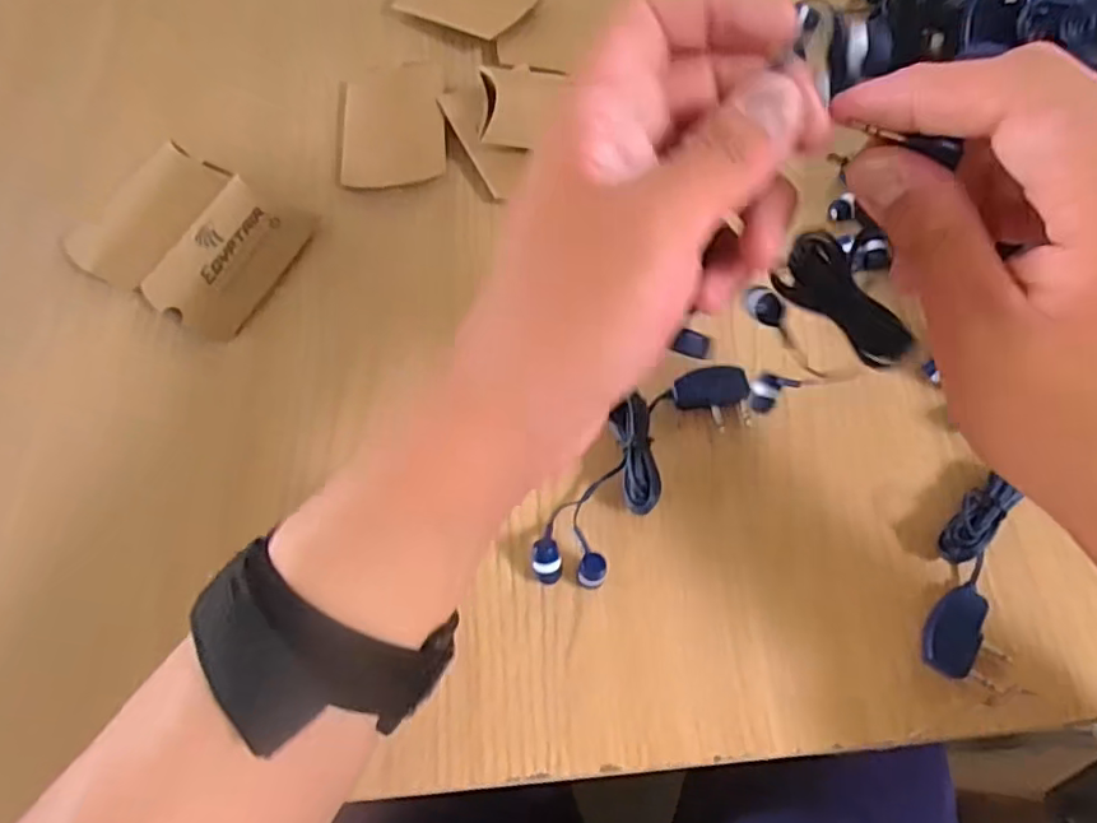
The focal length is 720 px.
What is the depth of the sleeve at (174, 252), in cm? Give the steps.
Edge pixels: (111, 197), (277, 286)
True size ≈ 10.0 cm
Size in pixels = √((277 - 111)² + (286 - 197)²) = 188 px
Depth = focal length × true size / size in pixels = 720 × 10.0 / 188 = 38.3 cm
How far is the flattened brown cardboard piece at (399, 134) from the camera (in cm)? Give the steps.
Edge pixels: (392, 67), (392, 187)
True size ≈ 6.9 cm
Size in pixels = 187 - 67 = 120 px
Depth = focal length × true size / size in pixels = 720 × 6.9 / 120 = 41.4 cm
